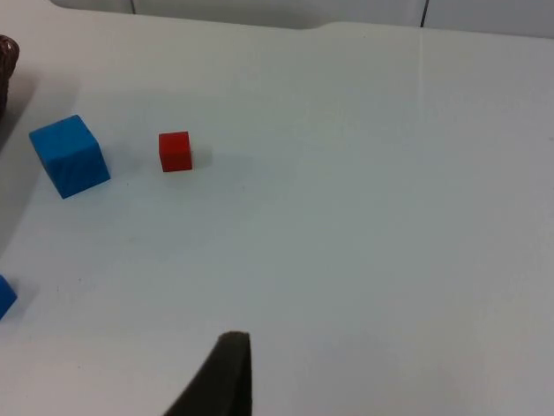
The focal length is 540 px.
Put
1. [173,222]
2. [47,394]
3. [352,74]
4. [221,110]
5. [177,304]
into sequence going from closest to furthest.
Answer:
[47,394] → [177,304] → [173,222] → [221,110] → [352,74]

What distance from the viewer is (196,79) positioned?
65.6 centimetres

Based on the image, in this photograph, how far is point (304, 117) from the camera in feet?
2.008

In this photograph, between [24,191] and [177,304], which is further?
[24,191]

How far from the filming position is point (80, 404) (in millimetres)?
391

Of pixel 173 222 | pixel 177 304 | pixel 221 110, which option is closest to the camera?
pixel 177 304

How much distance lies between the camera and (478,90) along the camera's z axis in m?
0.649

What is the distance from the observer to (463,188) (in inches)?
21.36

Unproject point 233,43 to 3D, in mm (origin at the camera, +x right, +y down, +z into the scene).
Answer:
(-57, -213, 707)

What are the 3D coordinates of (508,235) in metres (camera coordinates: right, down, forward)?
(0.215, 0.026, 0.503)

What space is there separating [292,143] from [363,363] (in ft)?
0.847

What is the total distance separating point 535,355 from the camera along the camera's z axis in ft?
1.388

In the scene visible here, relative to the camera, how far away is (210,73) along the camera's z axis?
2.175 feet

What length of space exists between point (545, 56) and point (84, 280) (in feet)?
2.021

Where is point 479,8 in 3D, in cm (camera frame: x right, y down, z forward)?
(26.2, -25.8, 71.2)

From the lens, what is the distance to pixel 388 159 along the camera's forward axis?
569 mm

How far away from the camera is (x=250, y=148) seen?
57.6 centimetres

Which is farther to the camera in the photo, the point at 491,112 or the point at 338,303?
the point at 491,112

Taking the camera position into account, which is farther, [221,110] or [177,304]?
[221,110]

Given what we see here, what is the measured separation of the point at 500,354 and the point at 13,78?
0.602 metres

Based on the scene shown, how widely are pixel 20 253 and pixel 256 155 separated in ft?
0.799

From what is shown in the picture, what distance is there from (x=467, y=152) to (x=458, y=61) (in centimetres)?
16.9

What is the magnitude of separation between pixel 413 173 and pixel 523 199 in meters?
0.107
